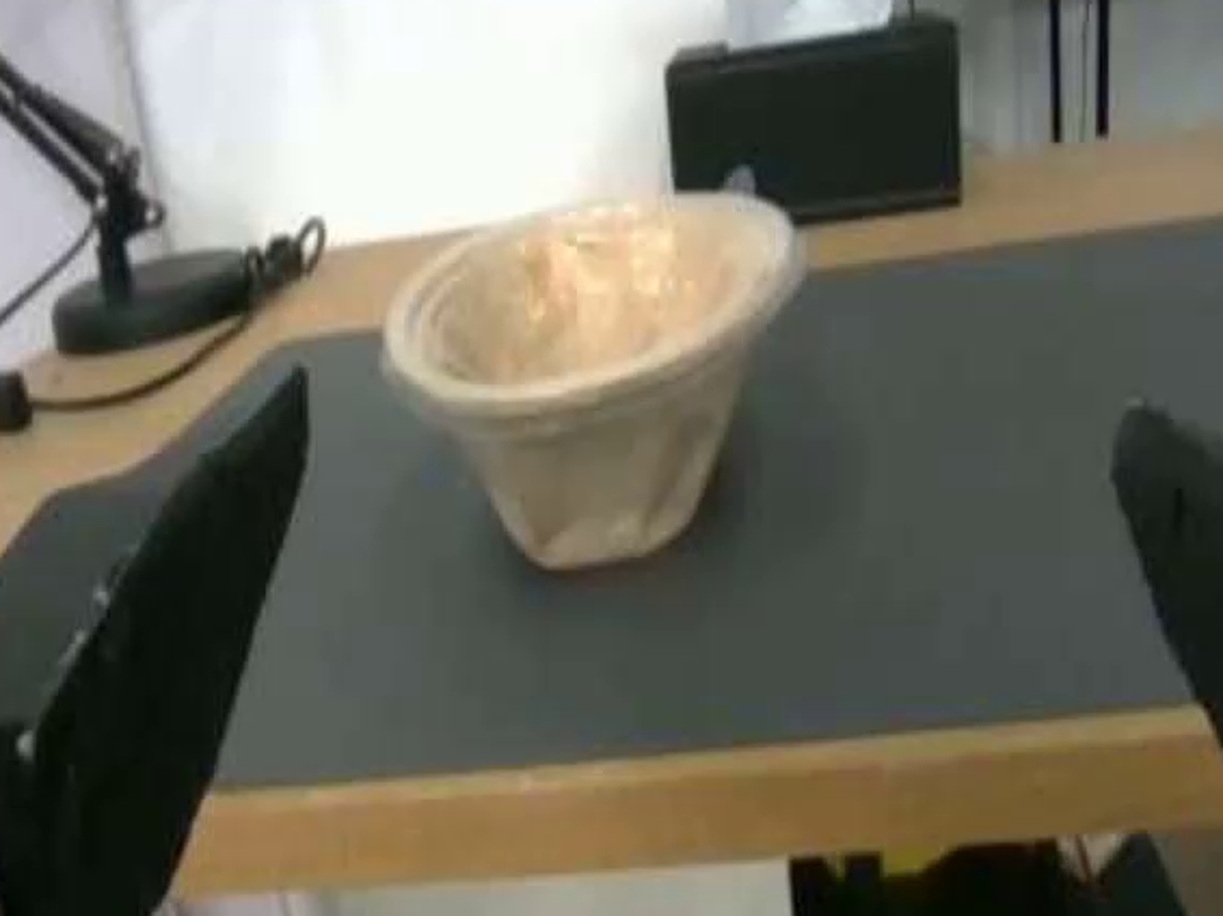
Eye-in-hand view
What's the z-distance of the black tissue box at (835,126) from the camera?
around 0.712 meters
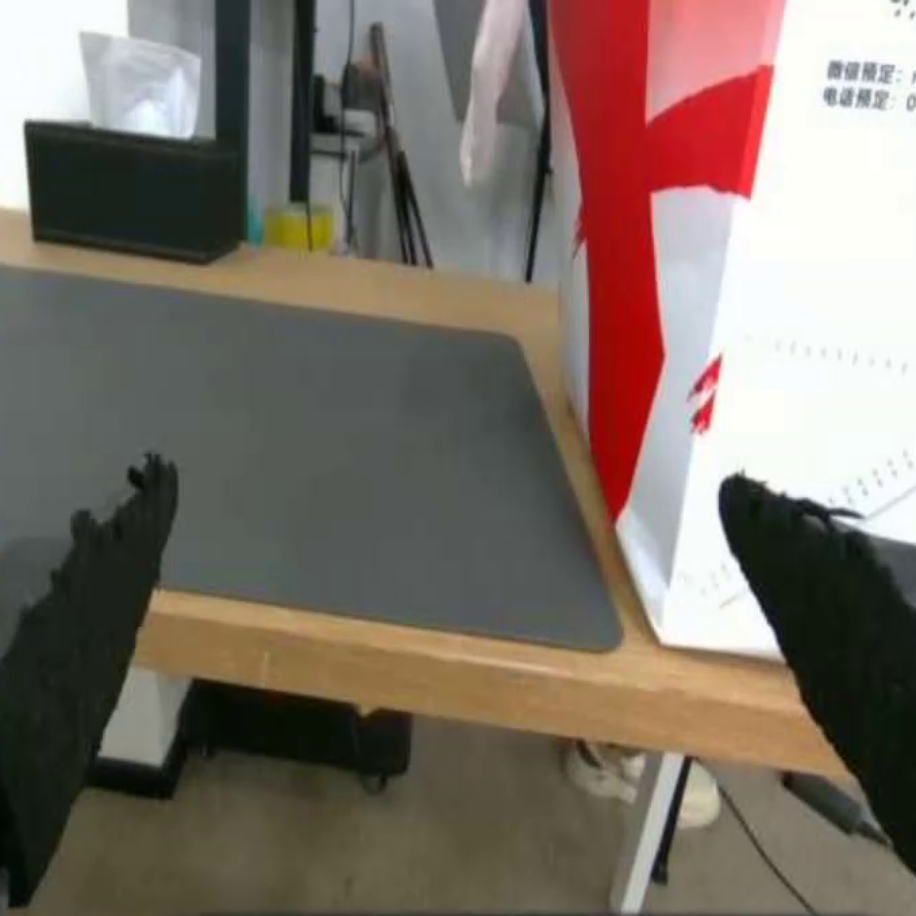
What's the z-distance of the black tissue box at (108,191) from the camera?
around 0.707 meters
